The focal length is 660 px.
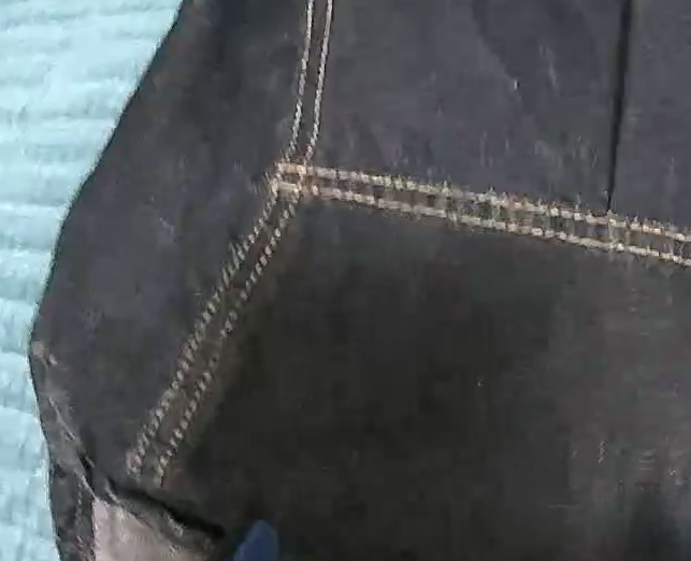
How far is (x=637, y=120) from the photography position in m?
0.184

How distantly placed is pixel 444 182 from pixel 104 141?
130 mm

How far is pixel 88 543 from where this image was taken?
0.172 m

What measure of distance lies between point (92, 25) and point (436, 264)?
19.3 centimetres

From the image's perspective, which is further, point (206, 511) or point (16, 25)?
point (16, 25)

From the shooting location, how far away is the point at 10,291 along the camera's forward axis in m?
0.218

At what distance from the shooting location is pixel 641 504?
14.3 centimetres

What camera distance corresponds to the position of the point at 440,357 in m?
0.168

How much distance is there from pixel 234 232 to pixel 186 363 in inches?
1.59

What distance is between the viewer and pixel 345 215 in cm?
18.9

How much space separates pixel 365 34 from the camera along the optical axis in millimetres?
213

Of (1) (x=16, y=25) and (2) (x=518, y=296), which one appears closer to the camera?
(2) (x=518, y=296)

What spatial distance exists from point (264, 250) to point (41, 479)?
0.105 meters

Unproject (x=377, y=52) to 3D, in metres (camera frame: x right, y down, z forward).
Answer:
(0.008, -0.075, 0.209)

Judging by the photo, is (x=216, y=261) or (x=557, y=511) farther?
(x=216, y=261)

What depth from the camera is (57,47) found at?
0.259m

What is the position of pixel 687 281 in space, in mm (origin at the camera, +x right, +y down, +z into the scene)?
(92, -1, 163)

